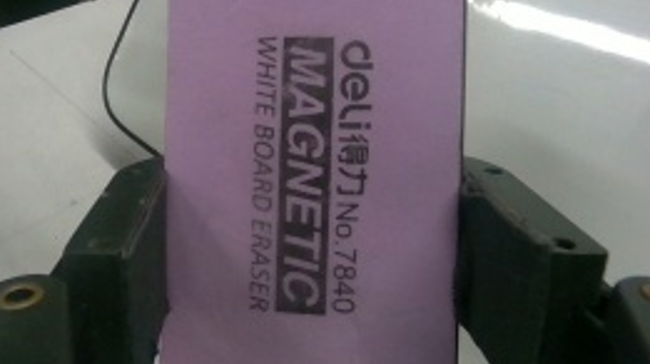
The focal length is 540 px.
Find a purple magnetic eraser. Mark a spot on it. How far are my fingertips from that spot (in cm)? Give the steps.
Where the fingertips would meet: pixel (301, 198), depth ≈ 11.2 cm
Purple magnetic eraser: pixel (315, 68), depth ≈ 8.0 cm
Forward = object depth - fingertip depth = 8.0 - 11.2 = -3.2 cm
Right of the fingertips ≈ 0.0 cm
Down from the fingertips ≈ -2.1 cm
Total distance = sqrt(forward^2 + right^2 + down^2) = sqrt((-3.2)^2 + 0.0^2 + (-2.1)^2) = 3.8 cm
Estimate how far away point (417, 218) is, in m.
0.081
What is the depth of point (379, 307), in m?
0.082
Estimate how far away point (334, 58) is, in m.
0.080
